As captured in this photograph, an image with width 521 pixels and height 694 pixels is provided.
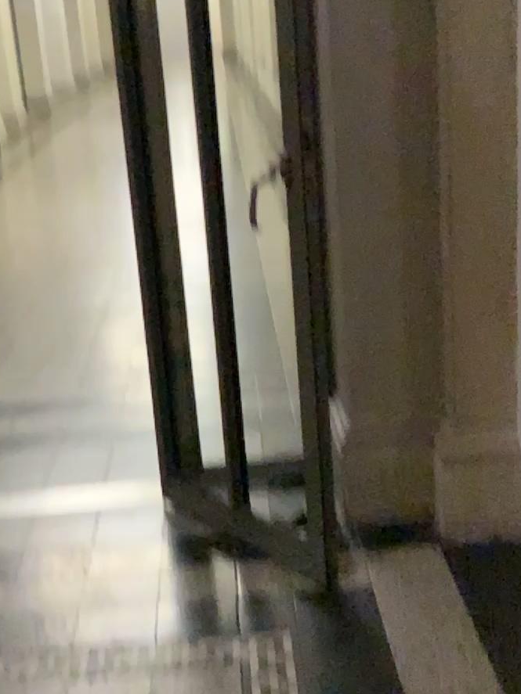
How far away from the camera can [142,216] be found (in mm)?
3675

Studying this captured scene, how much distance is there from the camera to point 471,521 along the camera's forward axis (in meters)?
3.34

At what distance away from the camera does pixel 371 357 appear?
3521 mm

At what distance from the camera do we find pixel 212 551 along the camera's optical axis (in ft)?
10.8

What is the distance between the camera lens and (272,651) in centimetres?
277

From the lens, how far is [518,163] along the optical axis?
3.05m

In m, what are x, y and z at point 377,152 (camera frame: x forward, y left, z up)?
(3.30, -0.30, 0.50)

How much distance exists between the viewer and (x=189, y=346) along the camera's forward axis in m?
3.53

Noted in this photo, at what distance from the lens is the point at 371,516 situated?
343cm

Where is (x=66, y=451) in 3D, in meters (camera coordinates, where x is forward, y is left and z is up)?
(4.09, 0.64, -0.34)

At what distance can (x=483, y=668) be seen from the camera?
8.61 feet
